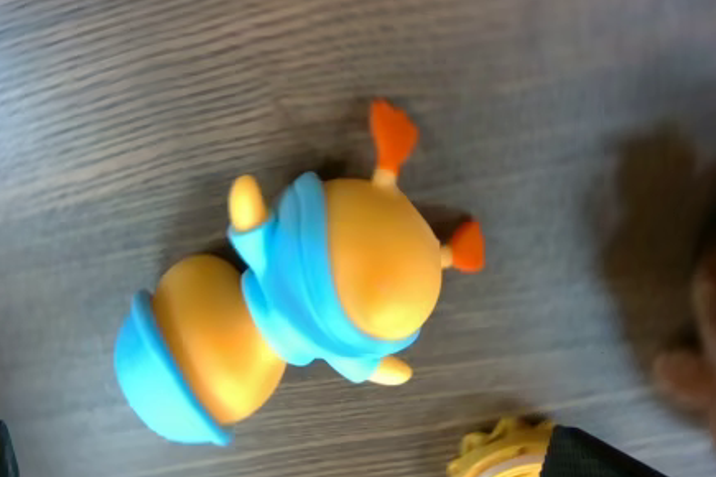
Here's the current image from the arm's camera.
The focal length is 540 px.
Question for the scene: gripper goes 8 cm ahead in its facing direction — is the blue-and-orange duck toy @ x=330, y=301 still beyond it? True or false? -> False
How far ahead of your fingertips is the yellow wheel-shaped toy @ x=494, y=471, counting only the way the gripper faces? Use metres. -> 0.068 m
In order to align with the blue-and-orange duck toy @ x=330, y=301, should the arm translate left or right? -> Right
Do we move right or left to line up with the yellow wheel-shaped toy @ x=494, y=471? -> Right
